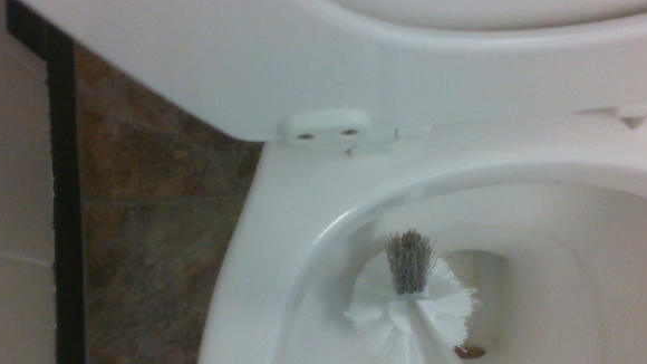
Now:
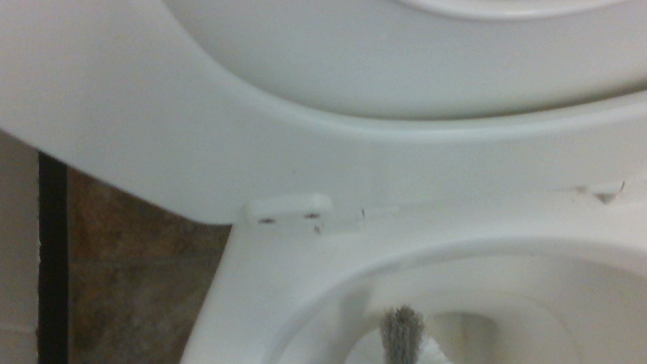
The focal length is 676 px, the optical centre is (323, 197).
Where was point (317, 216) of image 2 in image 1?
[354, 132]
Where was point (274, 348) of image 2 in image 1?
[305, 268]
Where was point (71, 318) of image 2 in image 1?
[85, 256]
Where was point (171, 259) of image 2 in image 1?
[183, 200]
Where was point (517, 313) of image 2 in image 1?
[532, 249]
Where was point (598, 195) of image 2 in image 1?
[625, 120]
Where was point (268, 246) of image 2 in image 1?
[299, 168]
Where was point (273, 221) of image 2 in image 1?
[312, 137]
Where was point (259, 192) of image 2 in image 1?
[299, 106]
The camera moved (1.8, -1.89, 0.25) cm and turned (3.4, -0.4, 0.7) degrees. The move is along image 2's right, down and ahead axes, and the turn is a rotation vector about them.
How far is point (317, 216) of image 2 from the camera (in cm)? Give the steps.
In image 1: (354, 132)
Lens distortion: small
With the camera's turn undone = (354, 132) rotated by (-3.4, 0.4, -0.7) degrees = (358, 172)
Parallax in y = 172 - 216 = -44 px
Pixels from centre = 172 - 197 = -25 px
Depth = (focal length · move down - pixels from centre · move ahead) / parallax = (676 · (-1.89) - (-25) · 0.25) / (-44) = (-1277.64 - (-6.25)) / (-44) = -1271.39 / (-44) = 28.9 cm
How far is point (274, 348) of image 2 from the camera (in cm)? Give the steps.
In image 1: (305, 268)
Lens distortion: small
With the camera's turn undone = (305, 268) rotated by (-3.4, 0.4, -0.7) degrees = (311, 309)
Parallax in y = 309 - 348 = -39 px
Pixels from centre = 309 - 197 = 112 px
Depth = (focal length · move down - pixels from centre · move ahead) / parallax = (676 · (-1.89) - 112 · 0.25) / (-39) = (-1277.64 - 28) / (-39) = -1305.64 / (-39) = 33.5 cm
